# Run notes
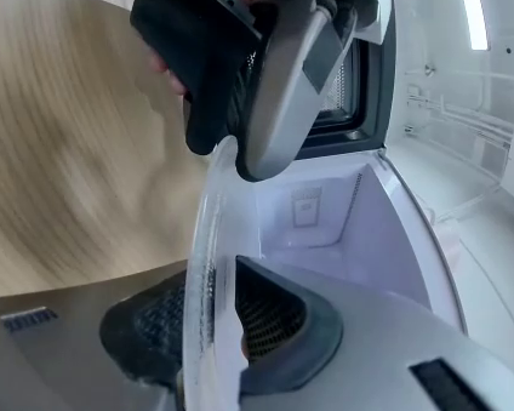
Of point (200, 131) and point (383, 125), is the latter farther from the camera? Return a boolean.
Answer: True
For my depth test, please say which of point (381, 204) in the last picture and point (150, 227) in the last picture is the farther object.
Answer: Point (381, 204) in the last picture
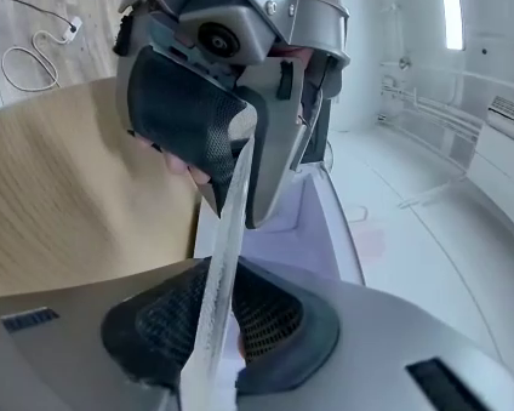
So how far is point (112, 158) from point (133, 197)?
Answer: 51 mm
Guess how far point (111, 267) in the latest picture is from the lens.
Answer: 136 mm
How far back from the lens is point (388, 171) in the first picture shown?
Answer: 224 mm
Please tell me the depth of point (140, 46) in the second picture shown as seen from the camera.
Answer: 71 mm
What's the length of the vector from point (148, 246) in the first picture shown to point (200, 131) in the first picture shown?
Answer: 104 mm
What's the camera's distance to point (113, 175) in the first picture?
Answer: 103 mm
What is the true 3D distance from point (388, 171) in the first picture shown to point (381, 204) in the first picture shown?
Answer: 45 mm
